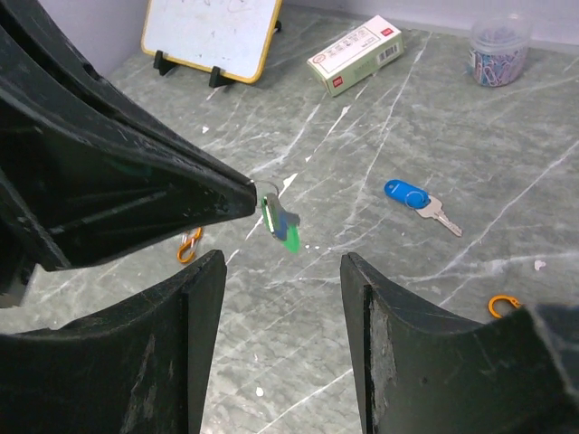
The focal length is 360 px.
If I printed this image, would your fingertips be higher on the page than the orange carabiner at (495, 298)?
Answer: Yes
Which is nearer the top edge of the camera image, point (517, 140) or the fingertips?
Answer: Point (517, 140)
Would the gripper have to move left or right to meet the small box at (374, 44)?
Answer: Right
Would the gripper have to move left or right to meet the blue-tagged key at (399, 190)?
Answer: Right
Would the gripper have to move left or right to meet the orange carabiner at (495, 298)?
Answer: Right
